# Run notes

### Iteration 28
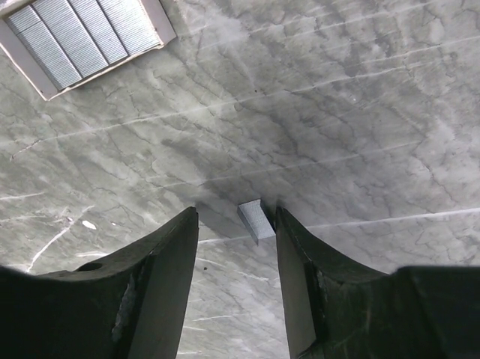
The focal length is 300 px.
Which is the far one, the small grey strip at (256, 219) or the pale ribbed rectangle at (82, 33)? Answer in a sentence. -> Checking the small grey strip at (256, 219) against the pale ribbed rectangle at (82, 33), the farther from the camera turns out to be the small grey strip.
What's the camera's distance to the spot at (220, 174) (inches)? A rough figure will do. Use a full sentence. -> The camera's distance to the spot at (220, 174) comes out to 5 in.

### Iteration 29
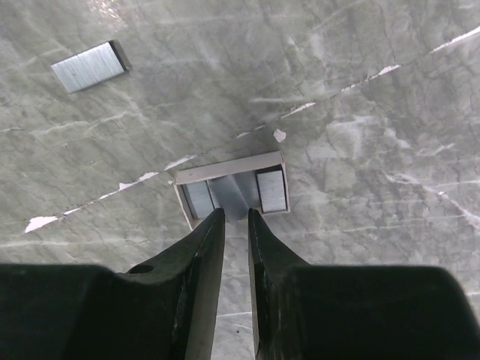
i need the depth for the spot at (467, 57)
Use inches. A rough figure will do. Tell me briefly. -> The spot at (467, 57) sits 5 in from the camera.
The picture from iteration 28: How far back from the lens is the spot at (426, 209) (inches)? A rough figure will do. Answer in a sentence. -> From the lens, the spot at (426, 209) is about 6 in away.
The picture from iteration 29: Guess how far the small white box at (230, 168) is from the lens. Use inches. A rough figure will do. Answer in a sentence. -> The small white box at (230, 168) lies at roughly 6 in from the camera.
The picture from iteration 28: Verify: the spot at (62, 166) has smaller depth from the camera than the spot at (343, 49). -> Nope.
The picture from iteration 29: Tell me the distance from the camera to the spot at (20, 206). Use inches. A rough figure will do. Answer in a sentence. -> Looking through the camera, the spot at (20, 206) is about 6 in away.
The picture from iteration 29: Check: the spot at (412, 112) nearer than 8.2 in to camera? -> Yep.
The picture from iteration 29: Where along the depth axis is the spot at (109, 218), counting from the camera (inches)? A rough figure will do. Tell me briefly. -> The spot at (109, 218) is at a depth of 6 in.
